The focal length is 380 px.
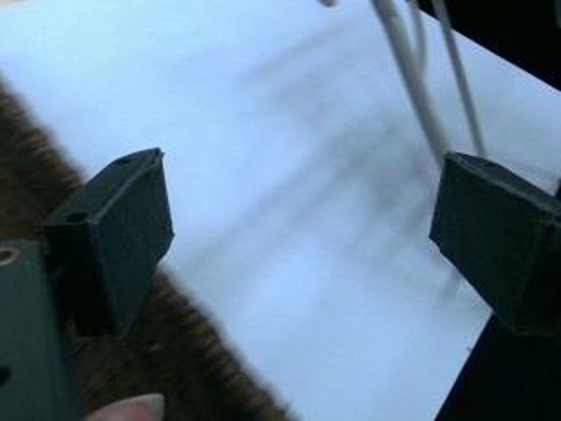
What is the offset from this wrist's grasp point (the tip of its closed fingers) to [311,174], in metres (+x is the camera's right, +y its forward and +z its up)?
(0.022, 0.219, 0.026)

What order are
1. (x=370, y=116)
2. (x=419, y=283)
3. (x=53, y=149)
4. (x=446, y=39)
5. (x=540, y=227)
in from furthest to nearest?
(x=446, y=39) > (x=370, y=116) > (x=419, y=283) > (x=53, y=149) > (x=540, y=227)

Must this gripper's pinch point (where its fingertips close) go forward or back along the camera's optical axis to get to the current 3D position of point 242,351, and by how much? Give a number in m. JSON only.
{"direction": "forward", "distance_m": 0.124}

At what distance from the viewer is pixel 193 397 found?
0.21 meters

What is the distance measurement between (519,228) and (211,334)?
0.535ft

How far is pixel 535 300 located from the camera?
79mm

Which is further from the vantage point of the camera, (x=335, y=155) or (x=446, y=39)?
(x=446, y=39)

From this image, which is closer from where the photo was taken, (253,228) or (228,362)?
(228,362)

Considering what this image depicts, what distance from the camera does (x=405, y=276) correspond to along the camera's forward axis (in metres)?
0.29

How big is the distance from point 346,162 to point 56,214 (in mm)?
292

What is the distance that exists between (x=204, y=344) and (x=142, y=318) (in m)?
0.04

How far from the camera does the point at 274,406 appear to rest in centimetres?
19.4

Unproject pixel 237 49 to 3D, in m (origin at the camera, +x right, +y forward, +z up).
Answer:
(-0.046, 0.405, 0.171)

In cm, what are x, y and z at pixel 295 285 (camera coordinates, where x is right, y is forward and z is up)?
(1.0, 26.5, -5.2)

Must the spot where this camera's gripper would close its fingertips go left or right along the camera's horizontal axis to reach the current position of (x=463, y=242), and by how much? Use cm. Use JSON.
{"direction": "right", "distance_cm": 4.4}

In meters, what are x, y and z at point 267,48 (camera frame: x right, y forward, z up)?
(-0.015, 0.420, 0.179)

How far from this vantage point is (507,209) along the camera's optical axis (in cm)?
8.4

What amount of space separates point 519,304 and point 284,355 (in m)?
0.18

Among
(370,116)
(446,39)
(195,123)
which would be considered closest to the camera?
(195,123)

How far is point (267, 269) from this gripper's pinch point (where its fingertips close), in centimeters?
16.6

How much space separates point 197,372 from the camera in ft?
0.68

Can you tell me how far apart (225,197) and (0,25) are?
0.27 meters

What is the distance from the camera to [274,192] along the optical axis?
0.31 meters

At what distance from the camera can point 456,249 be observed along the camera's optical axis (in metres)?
0.10

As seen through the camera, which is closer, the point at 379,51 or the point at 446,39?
the point at 379,51

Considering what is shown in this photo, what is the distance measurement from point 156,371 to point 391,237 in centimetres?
19.7

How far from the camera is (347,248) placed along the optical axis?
29.3cm
